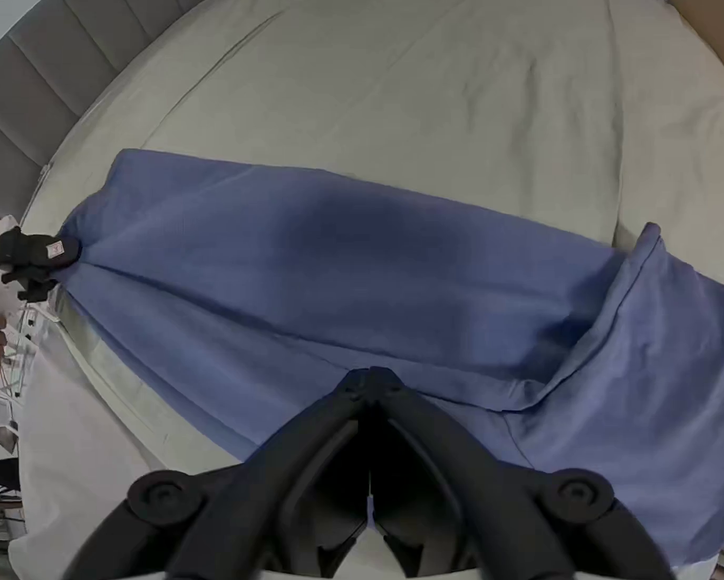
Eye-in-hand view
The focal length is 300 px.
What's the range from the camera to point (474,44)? 220 millimeters
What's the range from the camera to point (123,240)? 218 millimeters
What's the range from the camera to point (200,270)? 194 millimeters
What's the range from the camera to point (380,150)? 198 millimeters
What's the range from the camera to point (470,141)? 186 millimeters
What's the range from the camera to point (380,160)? 194 millimeters
